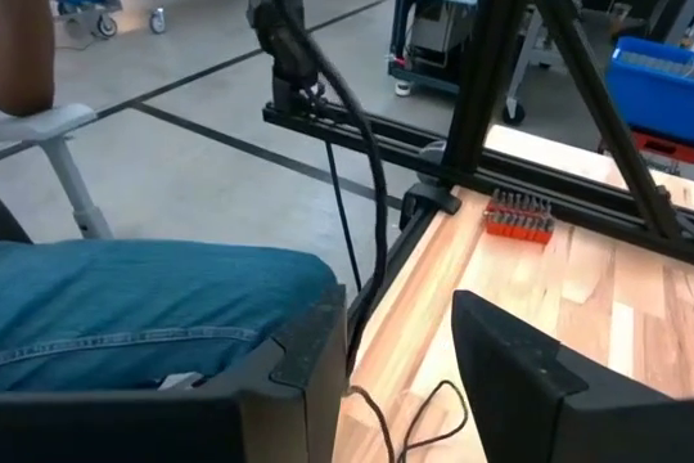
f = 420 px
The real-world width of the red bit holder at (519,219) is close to 7 cm.
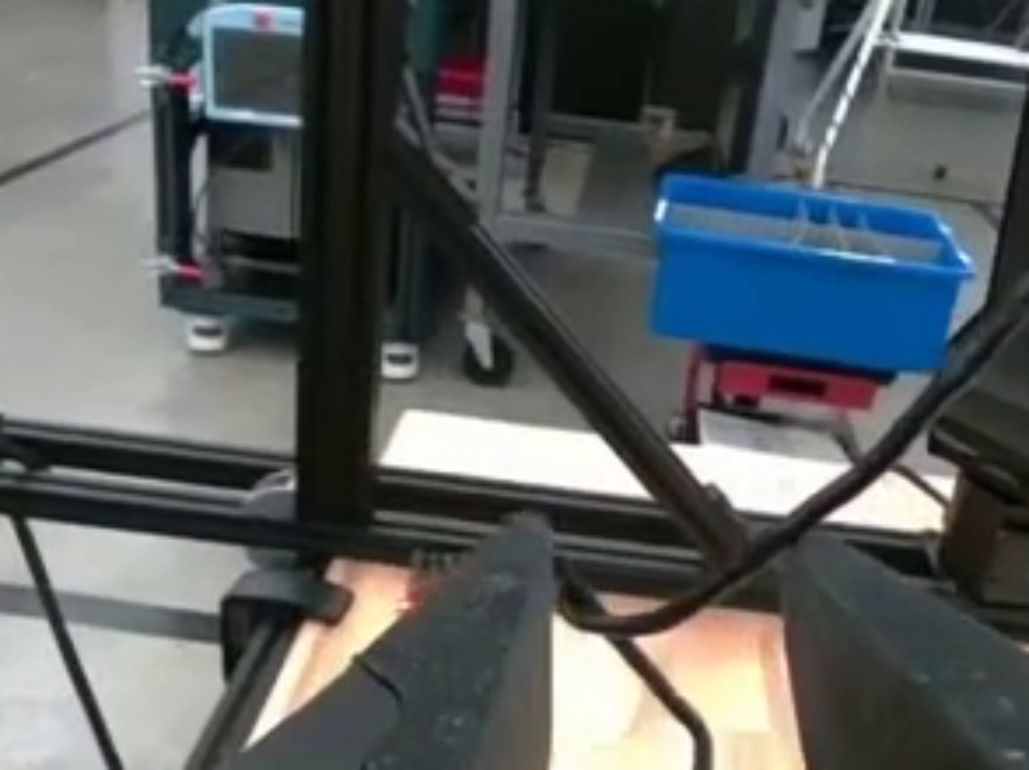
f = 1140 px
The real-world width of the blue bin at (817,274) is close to 51 cm.
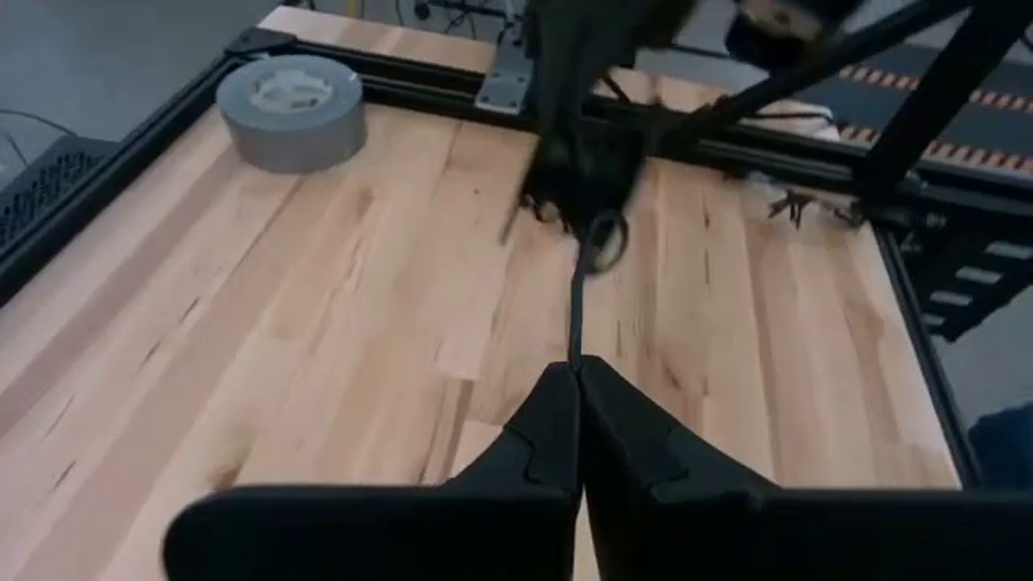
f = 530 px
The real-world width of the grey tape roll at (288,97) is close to 12 cm.
